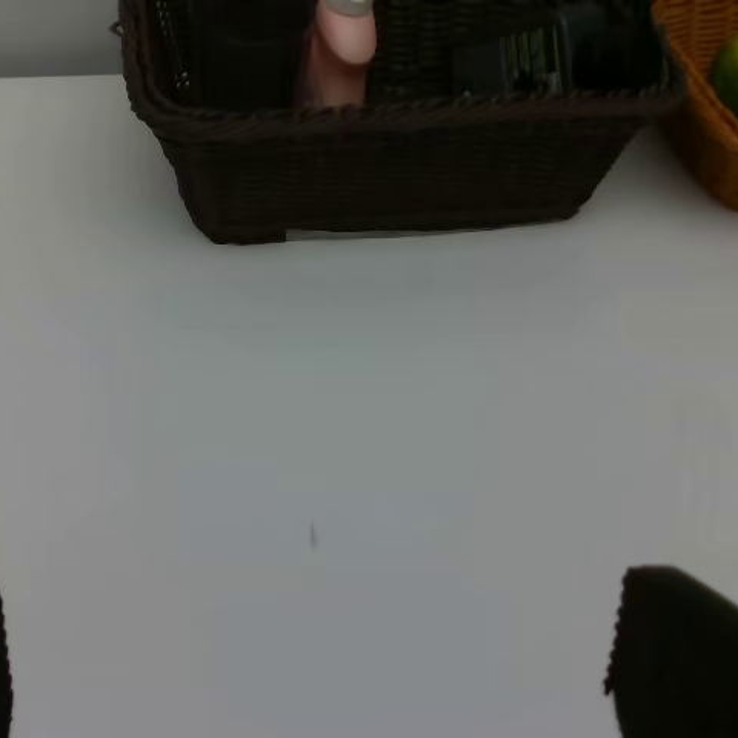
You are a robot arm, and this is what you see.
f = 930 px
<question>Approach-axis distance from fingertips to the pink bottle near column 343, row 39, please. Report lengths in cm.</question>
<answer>43.4 cm.</answer>
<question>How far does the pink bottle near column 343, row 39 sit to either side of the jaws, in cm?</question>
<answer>3.1 cm to the right.</answer>
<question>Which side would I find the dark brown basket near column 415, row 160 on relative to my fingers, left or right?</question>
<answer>Right.</answer>
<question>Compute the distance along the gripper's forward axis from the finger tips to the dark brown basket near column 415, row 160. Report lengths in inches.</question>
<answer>15.3 in.</answer>
